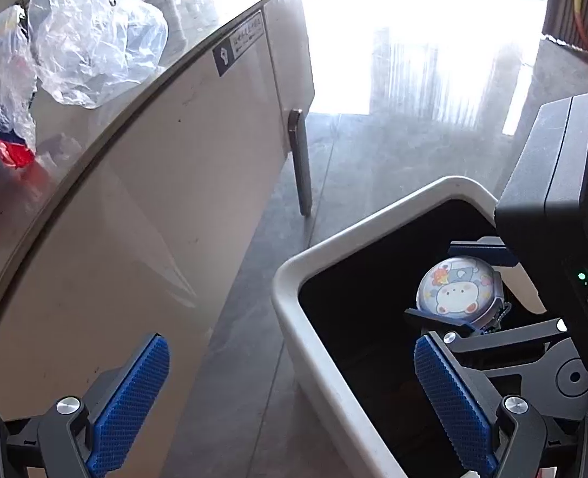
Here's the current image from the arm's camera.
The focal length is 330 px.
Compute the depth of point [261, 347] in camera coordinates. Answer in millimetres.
495
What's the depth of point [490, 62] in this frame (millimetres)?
1013
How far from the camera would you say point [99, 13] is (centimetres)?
13.5
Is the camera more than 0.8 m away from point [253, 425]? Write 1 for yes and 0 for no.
0
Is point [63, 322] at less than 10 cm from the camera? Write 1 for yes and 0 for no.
0
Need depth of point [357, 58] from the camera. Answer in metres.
1.078
